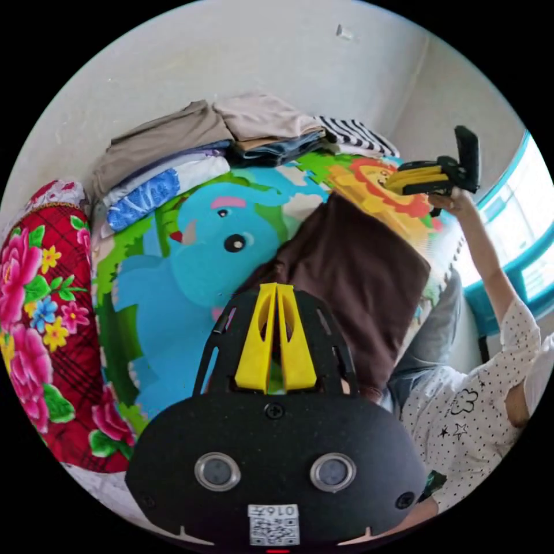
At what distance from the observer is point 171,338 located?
0.303 m

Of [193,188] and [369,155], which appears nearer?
[193,188]

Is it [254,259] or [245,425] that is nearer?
[245,425]

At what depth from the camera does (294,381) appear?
6.1cm

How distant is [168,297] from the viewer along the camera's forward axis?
33.8cm

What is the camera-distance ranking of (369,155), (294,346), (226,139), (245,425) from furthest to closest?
(369,155)
(226,139)
(294,346)
(245,425)

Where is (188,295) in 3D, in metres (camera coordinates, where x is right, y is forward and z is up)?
(-0.209, 0.346, -0.031)

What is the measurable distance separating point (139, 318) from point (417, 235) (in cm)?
94.3

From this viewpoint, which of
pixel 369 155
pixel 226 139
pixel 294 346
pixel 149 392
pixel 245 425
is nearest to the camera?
pixel 245 425

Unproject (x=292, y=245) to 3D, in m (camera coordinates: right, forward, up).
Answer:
(0.035, 0.392, 0.090)

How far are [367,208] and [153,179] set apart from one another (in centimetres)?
74.1

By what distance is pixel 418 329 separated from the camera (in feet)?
1.164

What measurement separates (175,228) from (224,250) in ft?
0.623

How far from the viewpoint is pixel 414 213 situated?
533mm

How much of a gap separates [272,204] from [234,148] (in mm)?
291

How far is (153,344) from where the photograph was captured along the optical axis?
11.43 inches

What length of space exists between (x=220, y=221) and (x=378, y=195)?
24.39 inches

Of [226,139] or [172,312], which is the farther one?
[226,139]

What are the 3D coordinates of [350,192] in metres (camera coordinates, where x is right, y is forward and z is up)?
(0.272, 0.530, 0.341)

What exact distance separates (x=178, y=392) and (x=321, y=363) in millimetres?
360

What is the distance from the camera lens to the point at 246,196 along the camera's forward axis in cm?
47.8

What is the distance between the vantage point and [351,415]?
0.042 m

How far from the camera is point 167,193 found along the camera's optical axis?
0.413m
